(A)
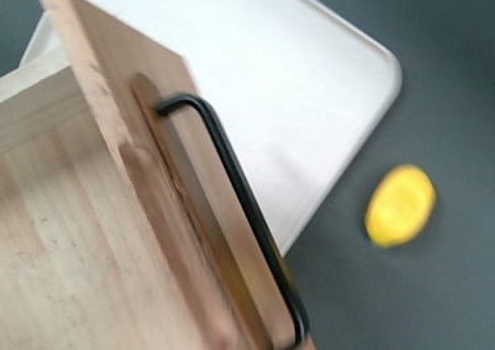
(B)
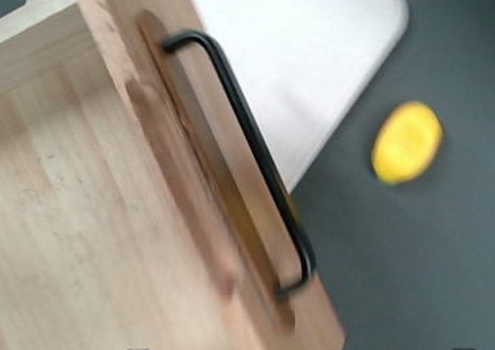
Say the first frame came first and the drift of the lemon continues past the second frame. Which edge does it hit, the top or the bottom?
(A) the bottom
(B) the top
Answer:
(B)
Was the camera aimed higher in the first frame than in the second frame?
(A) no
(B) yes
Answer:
(B)
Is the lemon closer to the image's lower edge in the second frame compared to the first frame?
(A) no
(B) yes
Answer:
(A)
